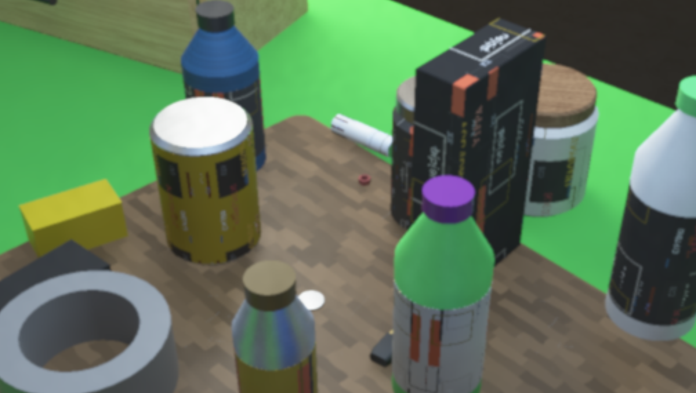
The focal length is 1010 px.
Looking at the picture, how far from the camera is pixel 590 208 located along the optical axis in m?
0.834

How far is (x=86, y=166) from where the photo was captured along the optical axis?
890 mm

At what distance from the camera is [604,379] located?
2.228 feet

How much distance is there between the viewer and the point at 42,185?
86.8cm

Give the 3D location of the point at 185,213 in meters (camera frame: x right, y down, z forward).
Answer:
(-0.119, 0.012, 0.748)

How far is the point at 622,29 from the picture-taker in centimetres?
237.6

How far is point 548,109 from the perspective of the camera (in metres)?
0.767

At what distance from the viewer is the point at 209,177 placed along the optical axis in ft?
2.385

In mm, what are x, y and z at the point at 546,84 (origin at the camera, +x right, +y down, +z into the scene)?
(158, -89, 797)

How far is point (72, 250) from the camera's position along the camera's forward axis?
76.0 centimetres
